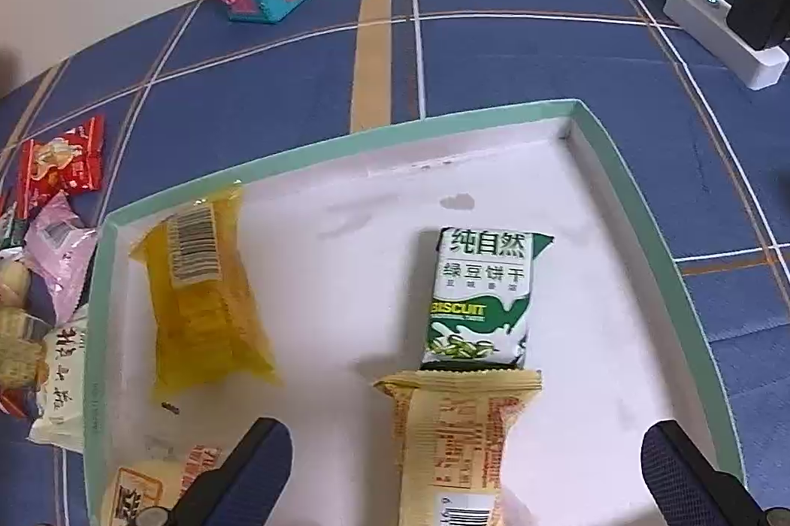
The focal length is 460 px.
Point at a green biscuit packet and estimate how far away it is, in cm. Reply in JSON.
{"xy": [485, 268], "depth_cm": 19.6}
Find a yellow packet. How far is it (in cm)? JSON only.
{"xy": [452, 424], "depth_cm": 15.5}
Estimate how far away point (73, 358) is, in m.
0.190
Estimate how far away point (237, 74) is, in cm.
29.9
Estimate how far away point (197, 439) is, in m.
0.190
